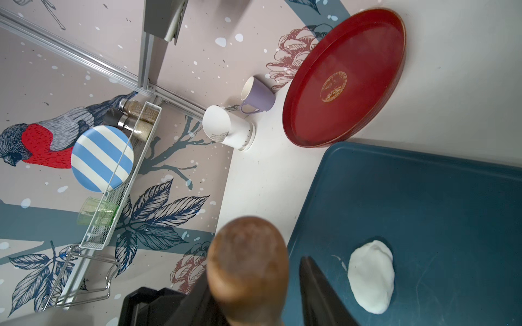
Query: what sideways move puts the gripper in line with the red round tray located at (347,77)? In centimeters, please.
Result: right 18.4 centimetres
Query: Approach-axis distance from fingertips to the dough, please. In centimeters, please.
Result: 9.5 centimetres
Query: How much further along its pointing direction must the tool tip go to reach the level of the red round tray? In centimeters, please.
Result: 37.6 centimetres
